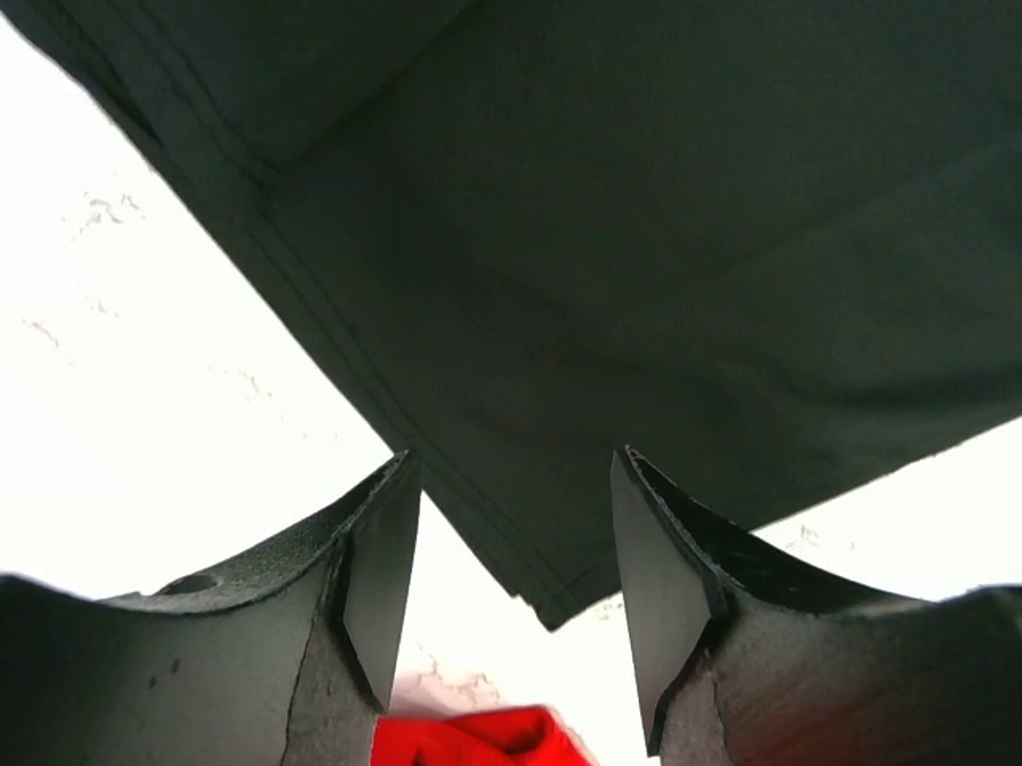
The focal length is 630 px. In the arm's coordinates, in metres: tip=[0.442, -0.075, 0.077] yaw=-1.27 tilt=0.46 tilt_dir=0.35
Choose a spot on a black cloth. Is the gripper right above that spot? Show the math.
Black cloth: at (711, 235)
Where the gripper would land: (519, 365)
Gap right in the picture ≈ 0.057 m
Gap up in the picture ≈ 0.043 m
Picture right, in the arm's axes = (cos(yaw), sin(yaw)) = (cos(-1.27), sin(-1.27)) = (0.296, -0.955)
Picture up, in the arm's axes = (-sin(yaw), cos(yaw)) = (0.955, 0.296)
Move = gap right · picture right + gap up · picture up = 0.057 · (0.296, -0.955) + 0.043 · (0.955, 0.296) = (0.058, -0.042) m
Goal = tip + move = (0.442, -0.075) + (0.058, -0.042) = (0.500, -0.117) m
Length of the move = √(0.058² + (-0.042)²) = 0.072 m
Lined up (within 0.02 m)? 0.072 ≥ 0.02, so no
